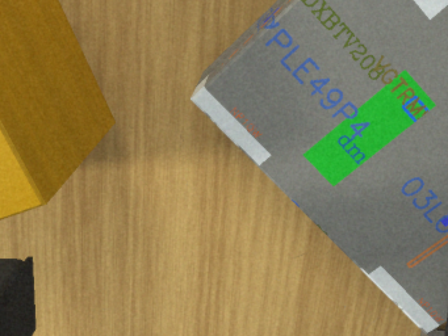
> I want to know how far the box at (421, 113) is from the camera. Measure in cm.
Approximately 12.8 cm.
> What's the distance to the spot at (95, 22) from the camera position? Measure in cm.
Approximately 15.8 cm.
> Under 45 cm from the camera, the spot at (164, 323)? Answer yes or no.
Yes.
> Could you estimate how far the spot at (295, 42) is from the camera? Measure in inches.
Approximately 4.8 in.
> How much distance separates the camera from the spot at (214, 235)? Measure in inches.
Approximately 7.2 in.
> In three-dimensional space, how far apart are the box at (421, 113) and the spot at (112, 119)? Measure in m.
Approximately 0.093 m.
